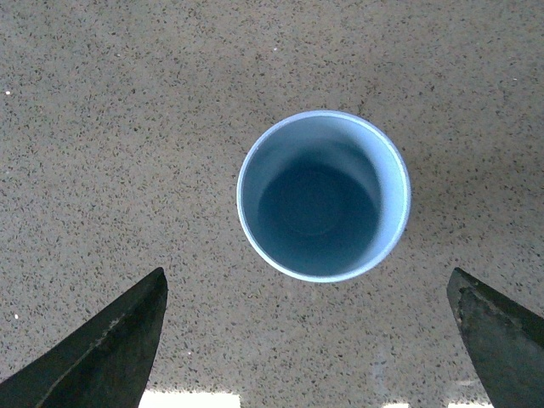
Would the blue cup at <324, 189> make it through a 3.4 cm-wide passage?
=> No.
